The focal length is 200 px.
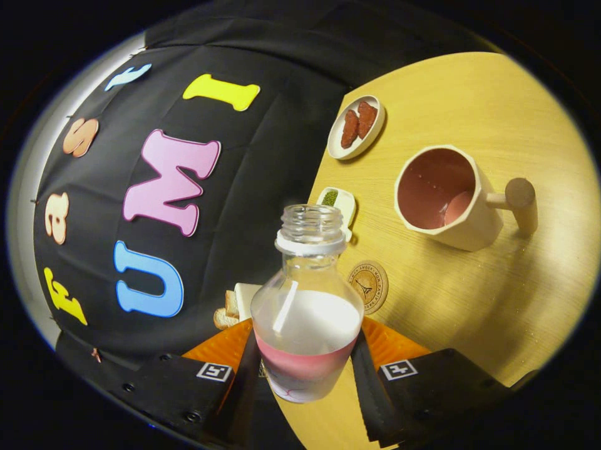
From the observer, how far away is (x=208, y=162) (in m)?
0.59

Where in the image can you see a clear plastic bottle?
[307,306]

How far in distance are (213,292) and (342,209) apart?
0.53 meters

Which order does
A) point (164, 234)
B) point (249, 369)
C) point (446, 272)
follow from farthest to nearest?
point (164, 234) → point (446, 272) → point (249, 369)

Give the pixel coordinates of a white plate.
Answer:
[246,299]

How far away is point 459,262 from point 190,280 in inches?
28.35

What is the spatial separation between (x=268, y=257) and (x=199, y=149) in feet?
1.58

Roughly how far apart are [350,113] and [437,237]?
1.643ft

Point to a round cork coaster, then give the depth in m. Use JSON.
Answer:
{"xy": [369, 286], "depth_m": 0.296}

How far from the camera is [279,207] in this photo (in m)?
0.68

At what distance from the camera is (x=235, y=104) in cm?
59.5

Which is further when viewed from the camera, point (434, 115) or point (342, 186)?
point (342, 186)

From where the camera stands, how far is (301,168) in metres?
0.69

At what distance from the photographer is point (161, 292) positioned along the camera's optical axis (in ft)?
1.85

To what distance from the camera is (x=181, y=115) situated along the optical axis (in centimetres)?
53.7

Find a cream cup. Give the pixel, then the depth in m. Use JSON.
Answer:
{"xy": [447, 197], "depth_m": 0.190}

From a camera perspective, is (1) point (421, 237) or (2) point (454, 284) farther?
(1) point (421, 237)

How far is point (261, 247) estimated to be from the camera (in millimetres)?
670

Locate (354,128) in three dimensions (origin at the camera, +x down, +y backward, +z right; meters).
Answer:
(-0.278, -0.446, 0.130)

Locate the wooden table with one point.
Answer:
(498, 312)

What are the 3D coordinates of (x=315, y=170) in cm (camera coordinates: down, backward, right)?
(-22.5, -71.0, 5.3)

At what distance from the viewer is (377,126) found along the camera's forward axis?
366 millimetres
